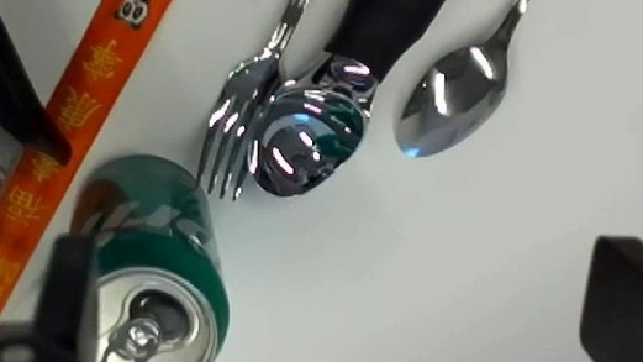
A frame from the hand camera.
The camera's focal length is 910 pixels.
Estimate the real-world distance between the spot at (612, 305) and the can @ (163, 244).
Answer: ~193 mm
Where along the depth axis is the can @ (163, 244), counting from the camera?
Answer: ~322 mm
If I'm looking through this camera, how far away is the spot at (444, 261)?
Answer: ~474 mm
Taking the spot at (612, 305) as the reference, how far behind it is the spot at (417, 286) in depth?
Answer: ~316 mm
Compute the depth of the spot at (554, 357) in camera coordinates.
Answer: ~504 mm
